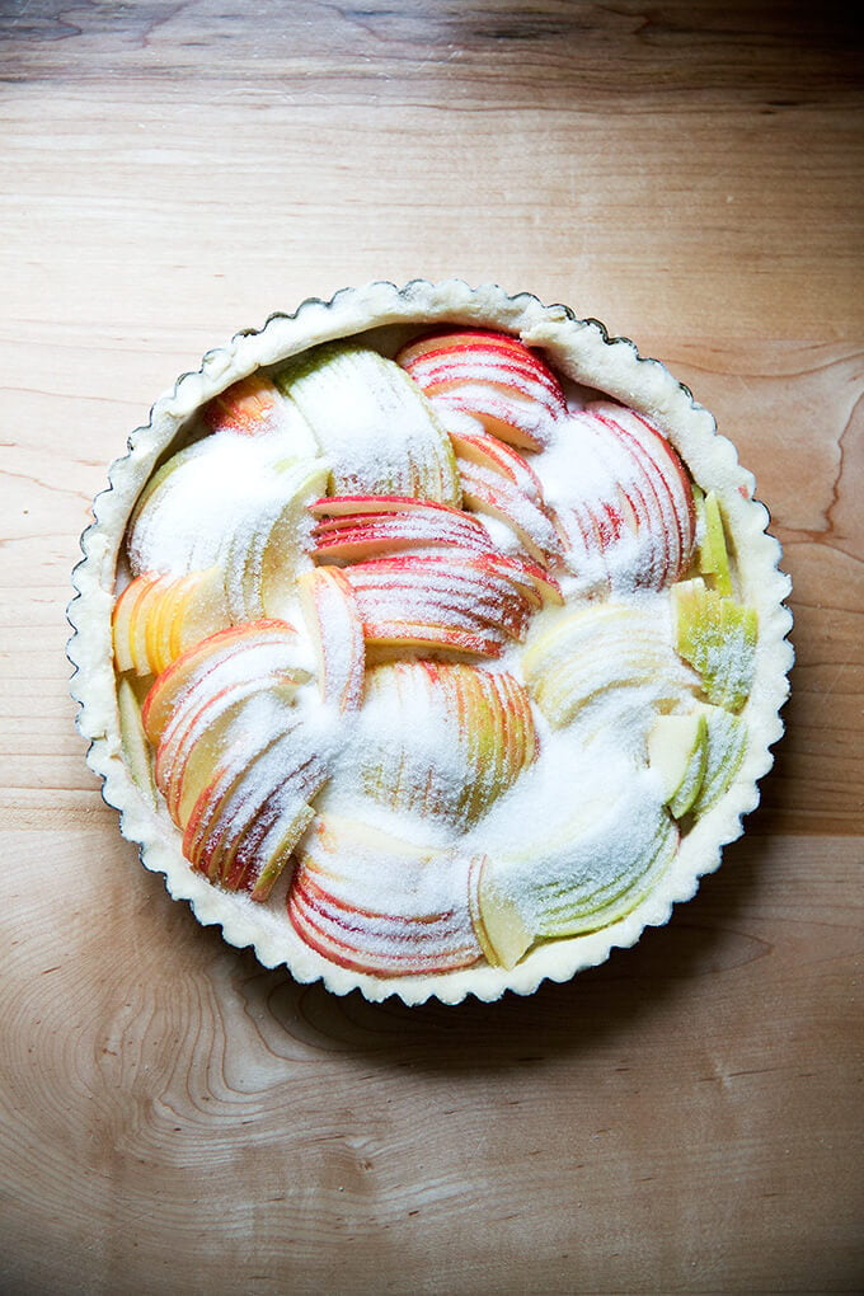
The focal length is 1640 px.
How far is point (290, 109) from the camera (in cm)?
64.3
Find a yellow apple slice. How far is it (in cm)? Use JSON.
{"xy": [601, 658], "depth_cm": 57.0}
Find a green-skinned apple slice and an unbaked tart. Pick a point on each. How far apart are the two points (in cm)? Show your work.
Green-skinned apple slice: pixel (576, 873), depth ≈ 56.9 cm
Unbaked tart: pixel (427, 639), depth ≈ 56.0 cm
Offset in the image plane ≈ 9.6 cm
Depth offset = 56.9 − 56.0 = 0.9 cm
Distance = √(offset in the image plane² + depth offset²) = √(9.6² + 0.9²) = 9.6 cm
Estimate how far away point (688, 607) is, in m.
0.576
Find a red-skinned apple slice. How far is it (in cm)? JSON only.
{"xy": [381, 901], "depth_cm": 56.0}
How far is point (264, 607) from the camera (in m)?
0.567
